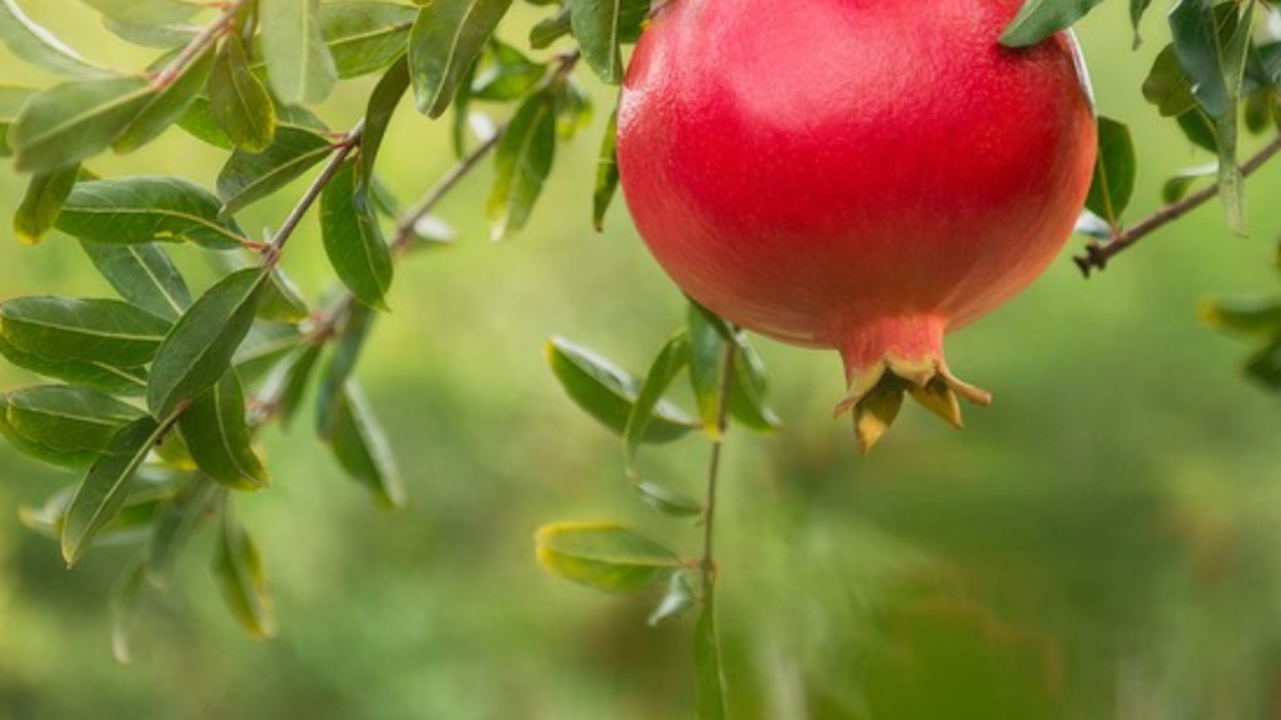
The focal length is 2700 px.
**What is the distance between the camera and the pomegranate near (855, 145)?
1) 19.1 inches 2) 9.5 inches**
1

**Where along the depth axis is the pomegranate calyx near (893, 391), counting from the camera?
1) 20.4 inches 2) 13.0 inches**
1

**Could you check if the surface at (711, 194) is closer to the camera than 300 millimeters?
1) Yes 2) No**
2

